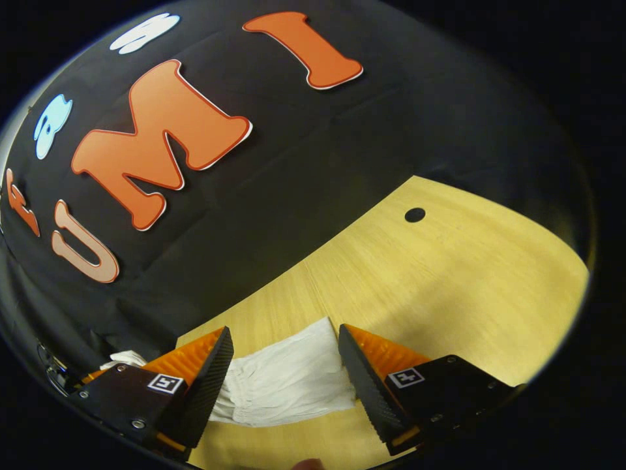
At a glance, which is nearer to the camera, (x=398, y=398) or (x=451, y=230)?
(x=398, y=398)

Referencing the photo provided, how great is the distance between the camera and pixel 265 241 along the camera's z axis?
1.864 feet

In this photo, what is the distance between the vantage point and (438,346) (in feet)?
0.73

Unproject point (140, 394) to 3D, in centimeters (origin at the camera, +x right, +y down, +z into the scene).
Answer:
(-5.7, 6.3, 3.4)

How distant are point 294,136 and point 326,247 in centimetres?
34.9

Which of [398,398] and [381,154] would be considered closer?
[398,398]

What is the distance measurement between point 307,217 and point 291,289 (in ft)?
0.72

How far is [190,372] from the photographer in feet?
0.22

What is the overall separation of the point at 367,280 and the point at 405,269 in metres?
0.08

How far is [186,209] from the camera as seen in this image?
0.45m

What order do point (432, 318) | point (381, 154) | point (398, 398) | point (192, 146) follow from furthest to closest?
point (381, 154) → point (192, 146) → point (432, 318) → point (398, 398)

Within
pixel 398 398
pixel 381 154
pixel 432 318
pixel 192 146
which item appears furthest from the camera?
pixel 381 154

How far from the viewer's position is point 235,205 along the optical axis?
19.33 inches

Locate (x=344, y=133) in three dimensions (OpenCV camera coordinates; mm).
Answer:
(89, -286, 479)

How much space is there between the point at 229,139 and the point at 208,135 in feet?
0.16

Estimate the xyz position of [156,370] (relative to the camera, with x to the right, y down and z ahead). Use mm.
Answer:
(-70, 71, 59)

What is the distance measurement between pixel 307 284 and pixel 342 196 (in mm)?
280

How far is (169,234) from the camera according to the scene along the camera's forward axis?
46.5 cm

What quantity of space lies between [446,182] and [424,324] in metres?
0.54

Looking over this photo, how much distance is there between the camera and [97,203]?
1.106 feet

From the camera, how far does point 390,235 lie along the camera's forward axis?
1.642 ft

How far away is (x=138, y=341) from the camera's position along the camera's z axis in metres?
0.54

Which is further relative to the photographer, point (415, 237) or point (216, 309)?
point (216, 309)
